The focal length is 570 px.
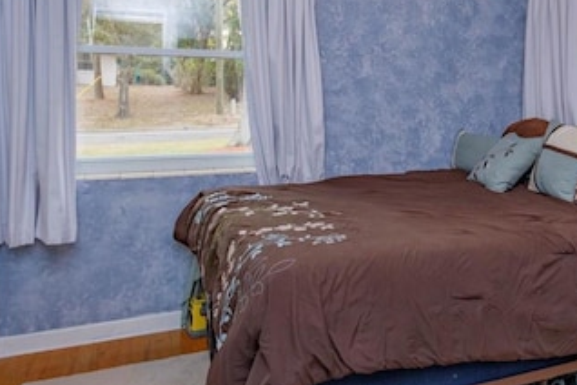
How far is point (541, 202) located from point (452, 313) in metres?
1.03

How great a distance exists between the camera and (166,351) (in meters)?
3.11

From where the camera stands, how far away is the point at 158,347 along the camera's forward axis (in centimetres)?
316

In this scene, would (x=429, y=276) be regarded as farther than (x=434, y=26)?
No

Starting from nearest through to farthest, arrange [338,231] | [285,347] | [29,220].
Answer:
[285,347]
[338,231]
[29,220]

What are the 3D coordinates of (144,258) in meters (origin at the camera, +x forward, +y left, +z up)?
(3.33, 0.74, -0.34)

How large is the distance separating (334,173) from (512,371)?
175 centimetres

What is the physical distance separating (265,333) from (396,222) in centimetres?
74

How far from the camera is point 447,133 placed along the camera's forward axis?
369 cm

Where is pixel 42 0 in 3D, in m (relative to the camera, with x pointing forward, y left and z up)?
(2.96, 1.16, 0.94)

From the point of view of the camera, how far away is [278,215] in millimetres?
2425

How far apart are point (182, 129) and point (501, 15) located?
88.5 inches

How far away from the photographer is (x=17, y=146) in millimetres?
3008

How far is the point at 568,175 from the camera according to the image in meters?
2.67

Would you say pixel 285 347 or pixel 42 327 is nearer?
pixel 285 347

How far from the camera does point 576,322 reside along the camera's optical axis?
6.78ft

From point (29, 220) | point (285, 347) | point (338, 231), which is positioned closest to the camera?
point (285, 347)

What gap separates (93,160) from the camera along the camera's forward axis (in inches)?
131

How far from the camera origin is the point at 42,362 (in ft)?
10.2

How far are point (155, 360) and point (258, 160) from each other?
44.2 inches

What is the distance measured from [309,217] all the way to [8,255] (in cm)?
167

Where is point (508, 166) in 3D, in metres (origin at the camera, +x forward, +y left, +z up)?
(2.97, -1.22, 0.14)

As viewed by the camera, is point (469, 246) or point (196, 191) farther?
point (196, 191)
